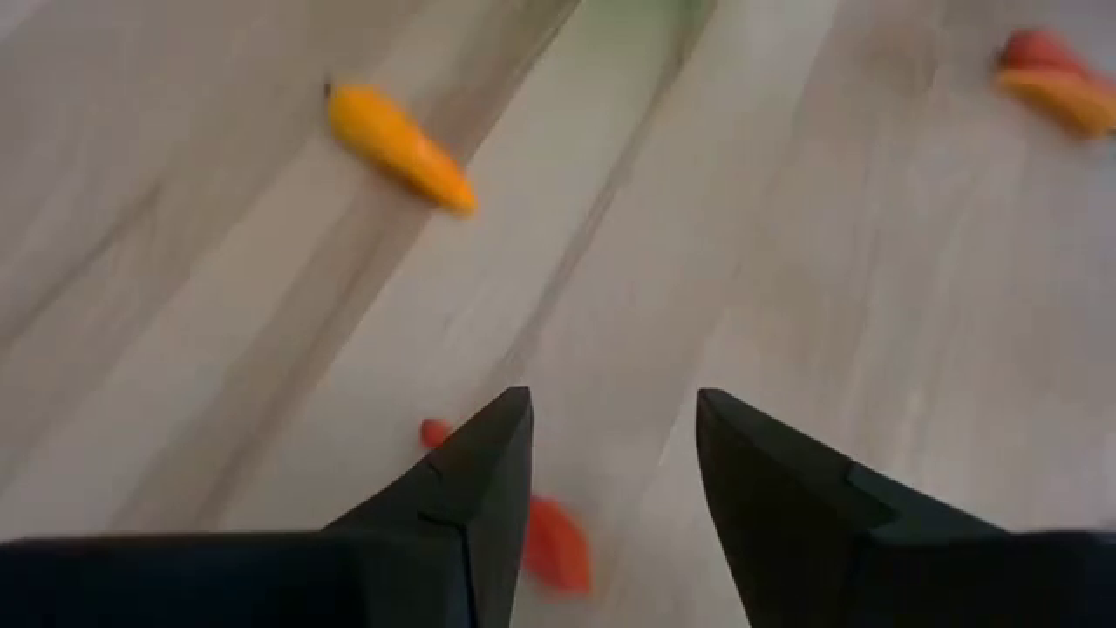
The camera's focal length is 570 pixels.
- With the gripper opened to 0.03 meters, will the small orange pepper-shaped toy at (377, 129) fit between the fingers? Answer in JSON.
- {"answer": true}
